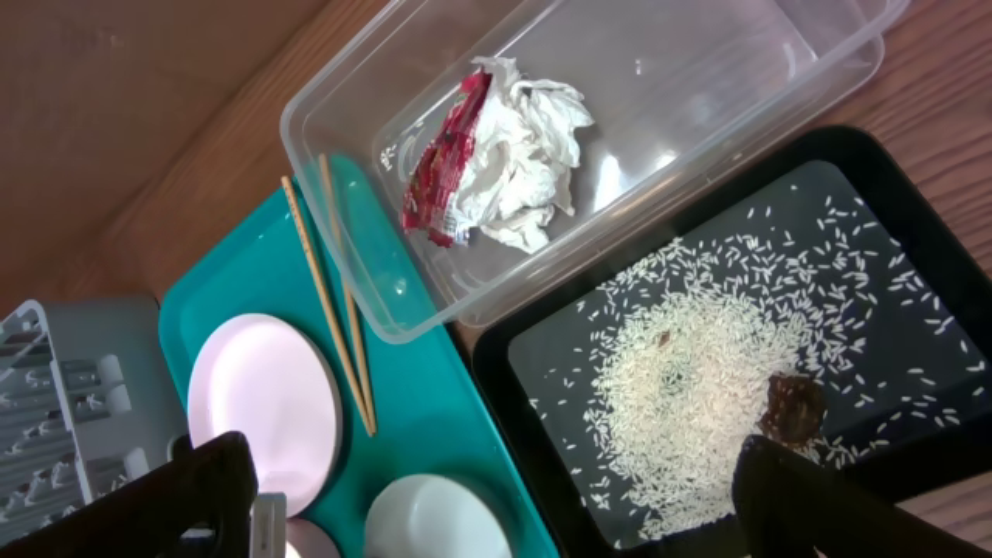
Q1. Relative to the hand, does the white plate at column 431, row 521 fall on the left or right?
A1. left

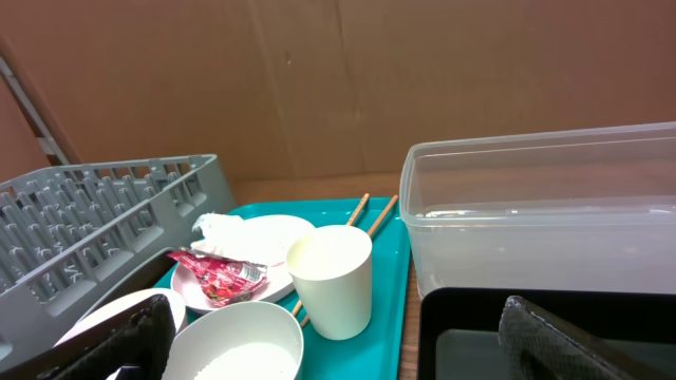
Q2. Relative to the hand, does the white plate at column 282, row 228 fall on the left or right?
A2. left

